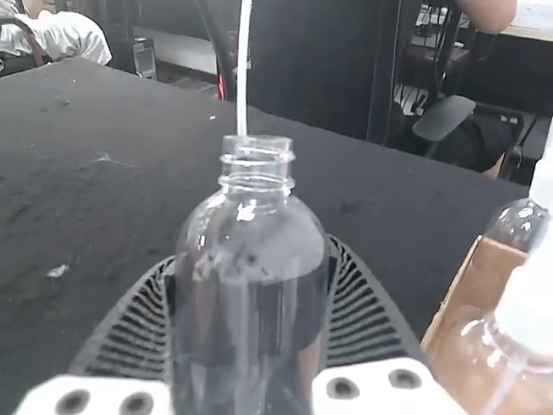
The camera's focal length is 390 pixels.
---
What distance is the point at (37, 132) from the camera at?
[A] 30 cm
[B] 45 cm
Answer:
B
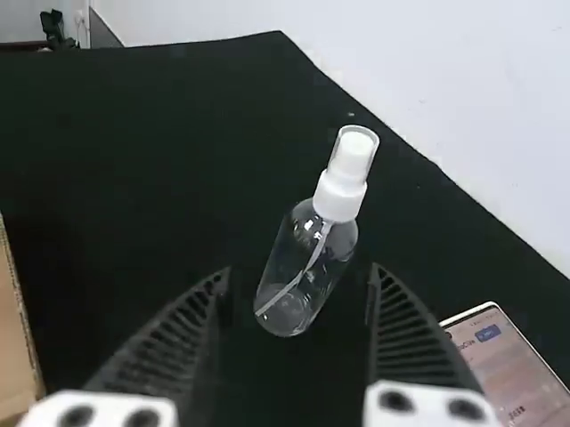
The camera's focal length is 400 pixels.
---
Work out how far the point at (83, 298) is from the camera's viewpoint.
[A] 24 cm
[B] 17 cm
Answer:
A
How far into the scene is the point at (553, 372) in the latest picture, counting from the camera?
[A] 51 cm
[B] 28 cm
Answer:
B
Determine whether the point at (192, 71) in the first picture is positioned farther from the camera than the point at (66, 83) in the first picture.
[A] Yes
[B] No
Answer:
A
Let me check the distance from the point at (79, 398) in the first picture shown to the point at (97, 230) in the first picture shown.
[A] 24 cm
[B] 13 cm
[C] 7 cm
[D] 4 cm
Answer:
A
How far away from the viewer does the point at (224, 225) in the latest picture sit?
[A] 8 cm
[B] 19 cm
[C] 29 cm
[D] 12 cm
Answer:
C
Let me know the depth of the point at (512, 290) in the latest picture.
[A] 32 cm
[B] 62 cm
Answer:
A
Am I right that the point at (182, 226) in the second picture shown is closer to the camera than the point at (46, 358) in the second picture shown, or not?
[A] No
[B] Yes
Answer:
A
